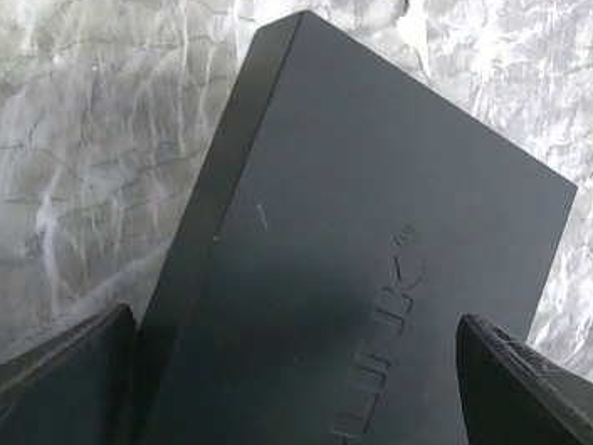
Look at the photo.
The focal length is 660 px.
Seen from the camera, the surface at (237, 264) lies at a depth of 13.1 centimetres.
Seen from the camera, the surface at (175, 204) lies at a depth of 15.8 centimetres.
Seen from the camera, the surface at (469, 261) lies at a depth of 16.0 centimetres.
Seen from the camera, the surface at (587, 336) lies at a depth of 23.4 centimetres.
Seen from the camera, the surface at (178, 335) lies at a depth of 12.8 centimetres.
